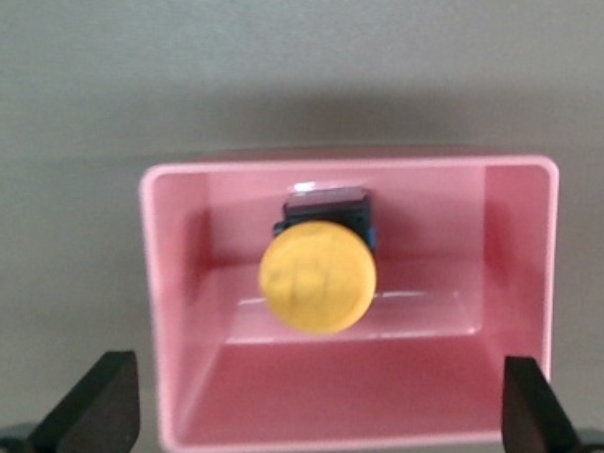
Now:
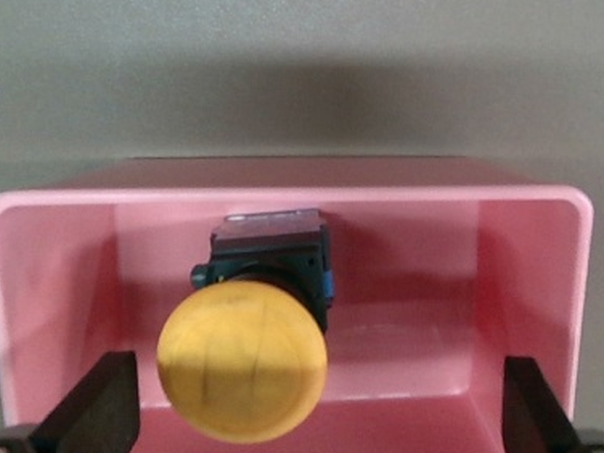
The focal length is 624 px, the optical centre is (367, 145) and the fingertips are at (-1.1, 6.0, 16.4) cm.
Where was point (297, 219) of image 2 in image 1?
[346, 193]
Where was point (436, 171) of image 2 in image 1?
[447, 150]
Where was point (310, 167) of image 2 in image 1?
[357, 152]
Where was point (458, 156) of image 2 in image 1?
[467, 144]
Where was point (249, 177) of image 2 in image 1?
[317, 157]
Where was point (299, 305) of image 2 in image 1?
[356, 238]
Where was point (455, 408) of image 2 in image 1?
[470, 343]
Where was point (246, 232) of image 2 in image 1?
[309, 201]
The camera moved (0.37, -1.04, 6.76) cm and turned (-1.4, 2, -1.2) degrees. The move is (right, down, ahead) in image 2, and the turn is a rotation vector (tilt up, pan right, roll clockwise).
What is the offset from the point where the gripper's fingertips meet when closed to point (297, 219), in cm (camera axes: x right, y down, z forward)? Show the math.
Same point in image 1: (346, 193)
Lens distortion: small
Without the rotation = (346, 193) rotated by (1.4, -2, 1.2) degrees = (323, 177)
Parallax in y = 177 - 219 = -42 px
Pixels from centre = 177 - 145 = 32 px
Depth = (focal length * move down - pixels from centre * move ahead) / parallax = (624 * (-1.04) - 32 * 6.76) / (-42) = (-648.96 - 216.32) / (-42) = -865.28 / (-42) = 20.6 cm
Right of the camera = (x - centre x) * depth / focal length = (297 - 367) * 20.6 / 624 = -2.3 cm
Down from the camera = (y - centre y) * depth / focal length = (219 - 145) * 20.6 / 624 = 2.4 cm
Offset = (right, down, depth) - fingertips = (-2.3, 2.4, 20.6) - (-1.1, 6.0, 16.4) = (-1.2, -3.6, 4.2) cm
Would the fingertips close on that exact spot? no
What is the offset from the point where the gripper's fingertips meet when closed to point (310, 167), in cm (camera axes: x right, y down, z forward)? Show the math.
Same point in image 1: (357, 152)
Lens distortion: small
Without the rotation = (357, 152) rotated by (1.4, -2, 1.2) degrees = (335, 136)
Parallax in y = 136 - 167 = -31 px
Pixels from centre = 136 - 145 = -9 px
Depth = (focal length * move down - pixels from centre * move ahead) / parallax = (624 * (-1.04) - (-9) * 6.76) / (-31) = (-648.96 - (-60.84)) / (-31) = -588.12 / (-31) = 19.0 cm
Right of the camera = (x - centre x) * depth / focal length = (310 - 367) * 19.0 / 624 = -1.7 cm
Down from the camera = (y - centre y) * depth / focal length = (167 - 145) * 19.0 / 624 = 0.7 cm
Offset = (right, down, depth) - fingertips = (-1.7, 0.7, 19.0) - (-1.1, 6.0, 16.4) = (-0.6, -5.3, 2.6) cm
Would the fingertips close on that exact spot? no
